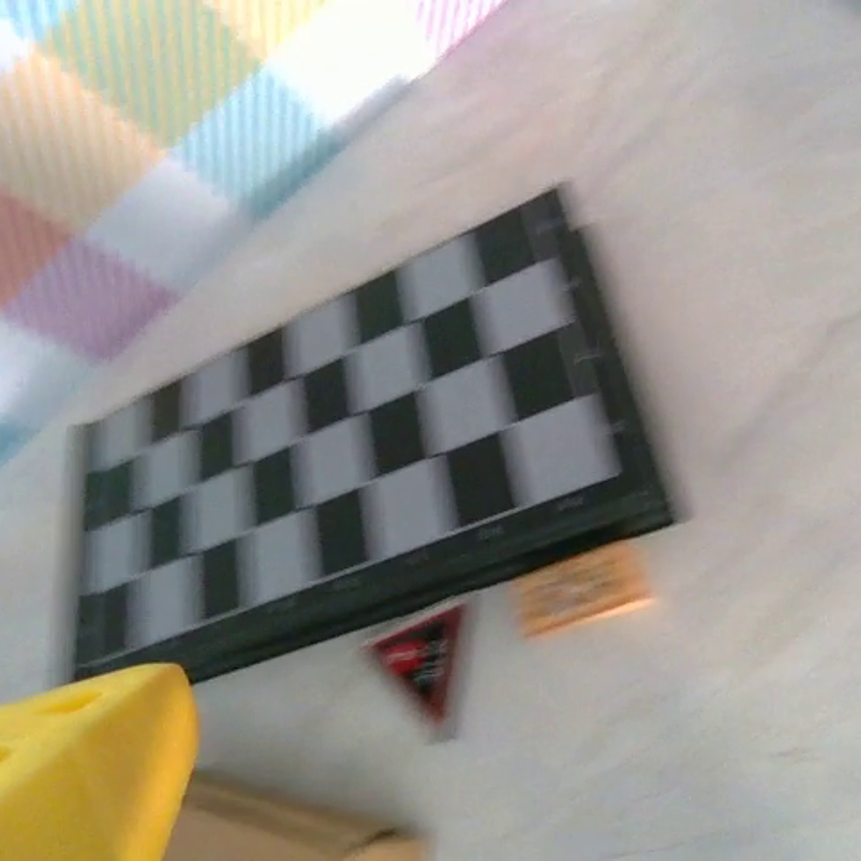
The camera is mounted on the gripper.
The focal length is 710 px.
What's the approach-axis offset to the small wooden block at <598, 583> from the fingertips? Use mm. 185
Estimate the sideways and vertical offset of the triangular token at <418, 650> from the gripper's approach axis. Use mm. left 59; down 179
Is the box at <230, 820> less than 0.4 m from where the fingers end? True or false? true
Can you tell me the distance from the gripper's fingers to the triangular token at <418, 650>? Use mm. 274
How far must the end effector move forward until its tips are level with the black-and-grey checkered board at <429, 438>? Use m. 0.241
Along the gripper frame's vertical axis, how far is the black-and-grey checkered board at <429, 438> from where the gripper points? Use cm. down 8.3
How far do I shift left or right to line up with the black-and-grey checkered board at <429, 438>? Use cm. left 5.3
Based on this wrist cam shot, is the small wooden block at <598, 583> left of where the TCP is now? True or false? false
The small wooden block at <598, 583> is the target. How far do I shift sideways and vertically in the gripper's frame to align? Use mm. right 27; down 127
